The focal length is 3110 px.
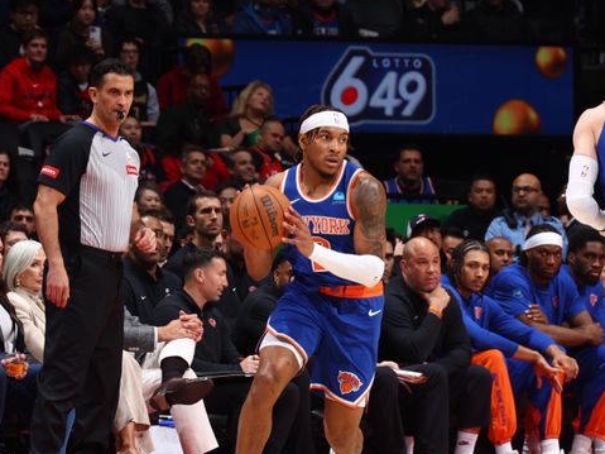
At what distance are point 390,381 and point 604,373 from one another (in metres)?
3.21

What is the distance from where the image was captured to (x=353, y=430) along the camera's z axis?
15525 mm

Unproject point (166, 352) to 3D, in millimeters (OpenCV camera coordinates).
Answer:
(-855, 784, 19487)

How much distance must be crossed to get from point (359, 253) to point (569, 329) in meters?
8.83

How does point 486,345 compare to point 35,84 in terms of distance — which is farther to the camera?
point 35,84

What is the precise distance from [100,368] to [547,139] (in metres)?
18.0

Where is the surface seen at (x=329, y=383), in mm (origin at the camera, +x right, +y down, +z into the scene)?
(130, 770, 15274)

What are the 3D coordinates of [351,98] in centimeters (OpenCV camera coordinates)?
(52, -136, 3283)

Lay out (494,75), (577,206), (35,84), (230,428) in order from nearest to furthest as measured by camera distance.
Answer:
(577,206), (230,428), (35,84), (494,75)

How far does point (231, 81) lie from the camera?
104 feet

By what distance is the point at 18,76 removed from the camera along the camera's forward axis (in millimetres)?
27653

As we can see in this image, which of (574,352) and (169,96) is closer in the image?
(574,352)

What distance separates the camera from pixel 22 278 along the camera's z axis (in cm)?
1967

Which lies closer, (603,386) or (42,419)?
(42,419)

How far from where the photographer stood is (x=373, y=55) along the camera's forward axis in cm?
3289

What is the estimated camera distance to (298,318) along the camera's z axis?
1503 centimetres

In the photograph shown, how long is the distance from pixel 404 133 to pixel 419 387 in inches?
487

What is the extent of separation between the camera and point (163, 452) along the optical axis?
1964 cm

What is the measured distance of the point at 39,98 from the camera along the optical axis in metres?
27.9

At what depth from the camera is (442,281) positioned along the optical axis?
23.4 m

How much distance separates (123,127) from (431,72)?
7296mm

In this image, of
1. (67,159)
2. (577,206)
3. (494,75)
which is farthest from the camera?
(494,75)

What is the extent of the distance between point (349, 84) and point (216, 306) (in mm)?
10857
